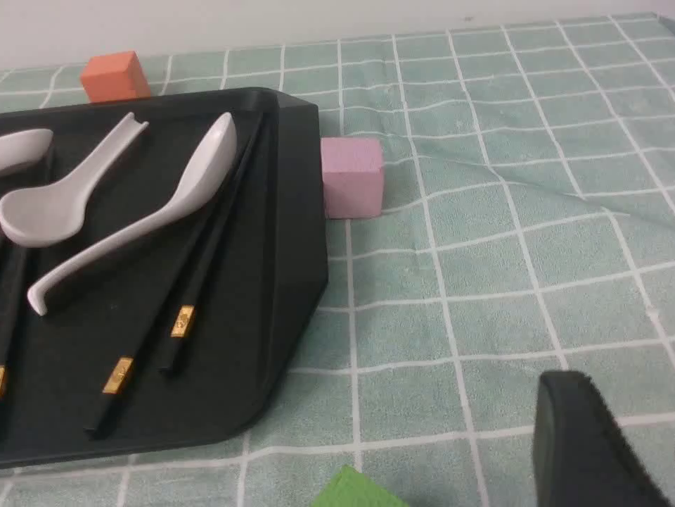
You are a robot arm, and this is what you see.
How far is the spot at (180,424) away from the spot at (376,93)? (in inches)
11.4 in
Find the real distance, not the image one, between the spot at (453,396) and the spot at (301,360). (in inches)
2.8 in
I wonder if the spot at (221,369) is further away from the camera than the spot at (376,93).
nope
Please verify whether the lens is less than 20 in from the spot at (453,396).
yep
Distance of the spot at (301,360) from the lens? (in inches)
11.5 in
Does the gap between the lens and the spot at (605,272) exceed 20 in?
nope
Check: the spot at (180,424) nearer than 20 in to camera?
yep
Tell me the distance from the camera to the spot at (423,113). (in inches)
17.4 in
